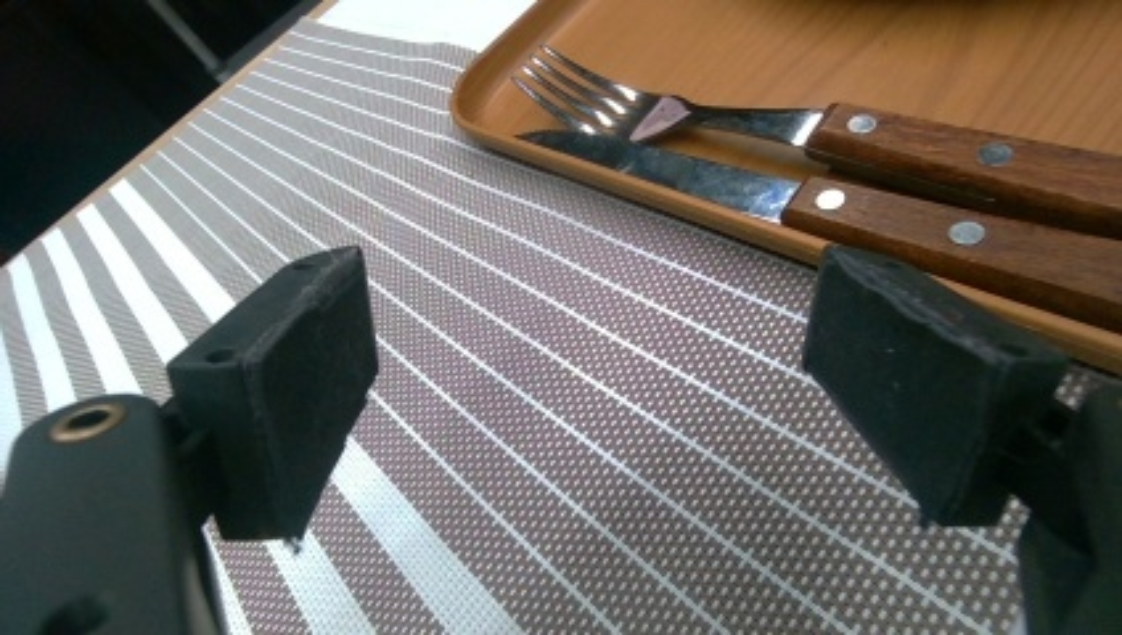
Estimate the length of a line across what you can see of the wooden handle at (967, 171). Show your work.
Actual size ≈ 1.5 cm
Endpoints: (961, 205), (975, 130)
Size in the image = √((975 − 961)² + (205 − 130)²) = 76 px
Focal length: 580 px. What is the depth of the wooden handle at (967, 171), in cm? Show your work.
Distance = focal length × actual size / size in the image = 580 × 1.5 / 76 = 11.4 cm
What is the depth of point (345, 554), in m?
0.14
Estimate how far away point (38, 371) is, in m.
0.25
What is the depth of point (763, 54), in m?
0.18
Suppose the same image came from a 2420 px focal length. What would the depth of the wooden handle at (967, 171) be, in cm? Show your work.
Distance = focal length × actual size / size in the image = 2420 × 1.5 / 76 = 47.8 cm
